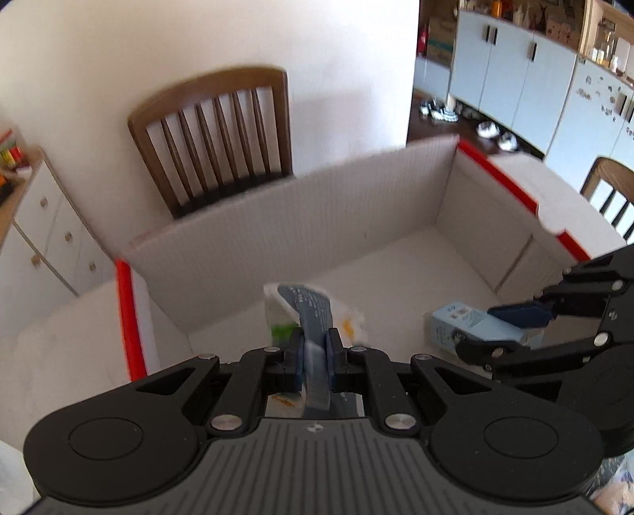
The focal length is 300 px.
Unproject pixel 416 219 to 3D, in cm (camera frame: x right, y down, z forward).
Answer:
(9.1, -4.0, 24.9)

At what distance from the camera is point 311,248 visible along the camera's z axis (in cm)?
20.9

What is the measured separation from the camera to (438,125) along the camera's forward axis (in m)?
2.008

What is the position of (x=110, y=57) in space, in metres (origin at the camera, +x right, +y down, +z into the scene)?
(-0.506, -0.517, 0.470)

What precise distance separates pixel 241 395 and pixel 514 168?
1.501ft

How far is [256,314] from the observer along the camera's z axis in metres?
0.223

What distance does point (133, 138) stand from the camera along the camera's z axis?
612 mm

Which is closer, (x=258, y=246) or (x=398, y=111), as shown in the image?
(x=258, y=246)

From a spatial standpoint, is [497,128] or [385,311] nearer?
[385,311]

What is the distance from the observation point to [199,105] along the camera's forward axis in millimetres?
694

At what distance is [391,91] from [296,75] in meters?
0.400

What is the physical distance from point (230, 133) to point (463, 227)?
74.5 centimetres

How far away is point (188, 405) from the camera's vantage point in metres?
0.065

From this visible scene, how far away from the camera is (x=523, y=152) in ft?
5.508

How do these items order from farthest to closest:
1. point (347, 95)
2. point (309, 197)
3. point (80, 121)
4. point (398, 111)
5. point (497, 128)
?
point (497, 128)
point (398, 111)
point (347, 95)
point (80, 121)
point (309, 197)

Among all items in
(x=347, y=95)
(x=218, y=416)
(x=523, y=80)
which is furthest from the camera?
(x=523, y=80)

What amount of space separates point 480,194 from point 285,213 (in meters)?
0.176

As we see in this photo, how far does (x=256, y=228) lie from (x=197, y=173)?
2.498ft

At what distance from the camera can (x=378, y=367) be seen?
0.087 m

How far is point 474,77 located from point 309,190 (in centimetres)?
239.0

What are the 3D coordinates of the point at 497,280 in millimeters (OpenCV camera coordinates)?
(169, 15, 234)

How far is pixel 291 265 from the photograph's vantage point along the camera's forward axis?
0.212 m

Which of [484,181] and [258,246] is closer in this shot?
[258,246]
